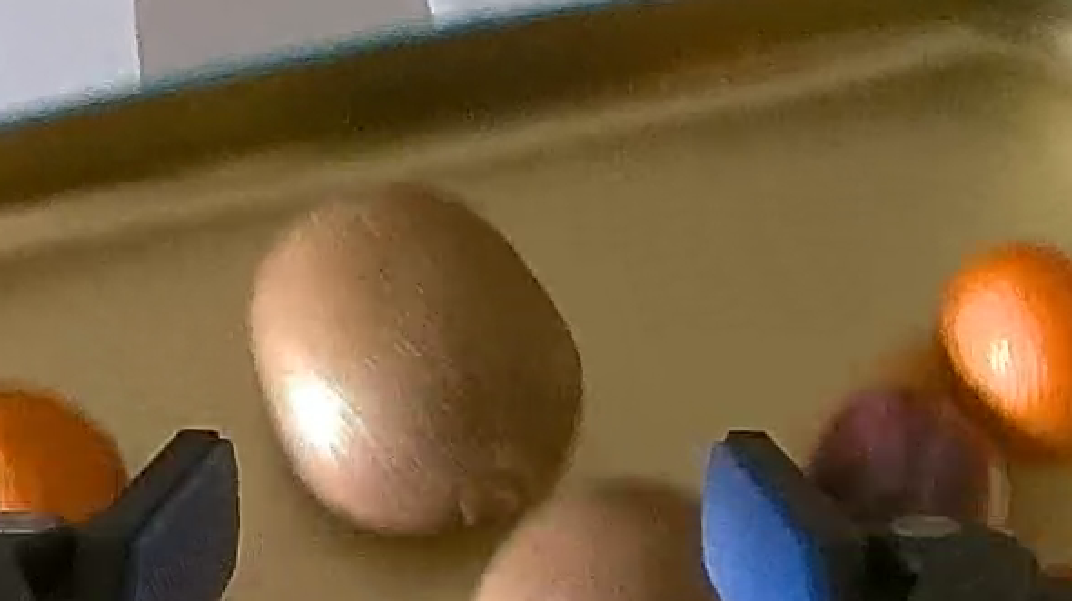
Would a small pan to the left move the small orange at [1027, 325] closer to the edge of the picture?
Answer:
Yes
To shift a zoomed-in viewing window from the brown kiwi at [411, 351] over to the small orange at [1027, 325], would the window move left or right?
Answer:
Right
